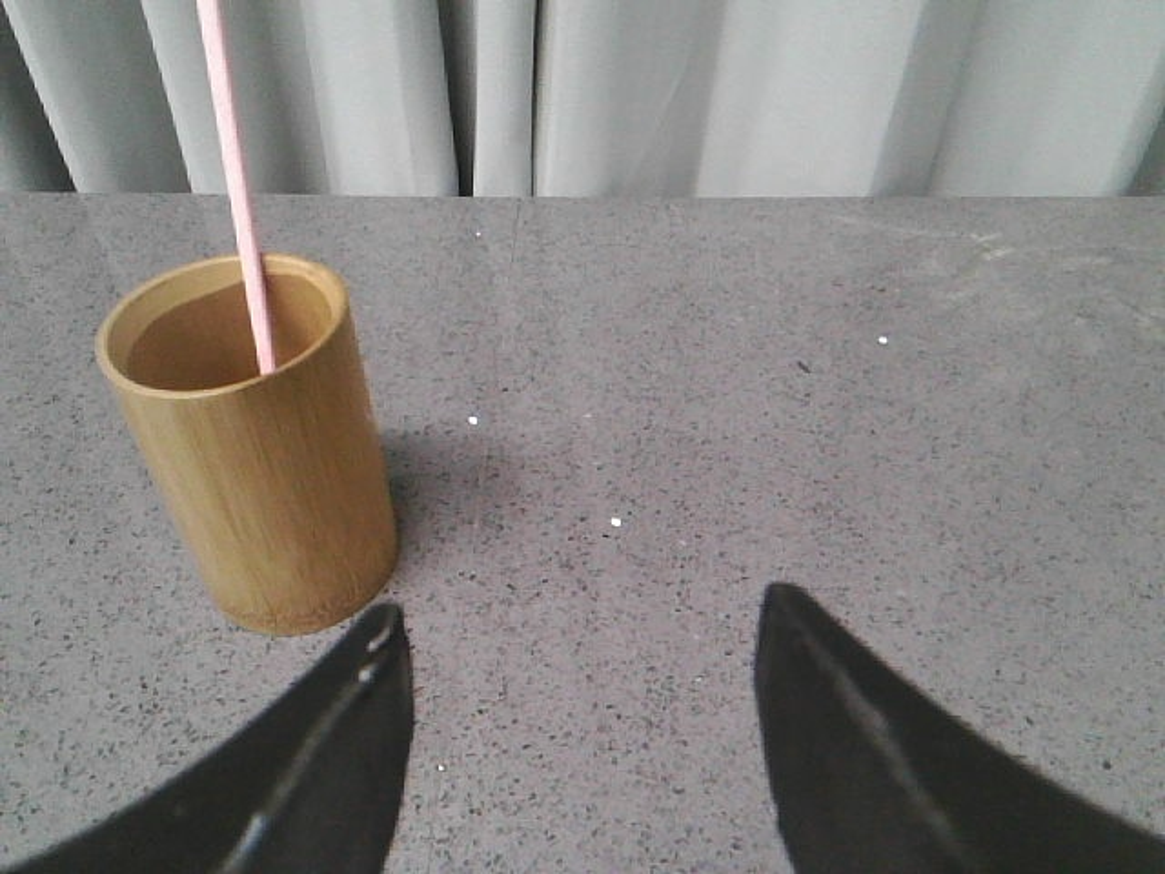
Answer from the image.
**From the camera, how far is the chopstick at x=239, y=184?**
317 mm

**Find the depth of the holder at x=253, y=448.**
286 mm

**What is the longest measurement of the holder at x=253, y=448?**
145 mm

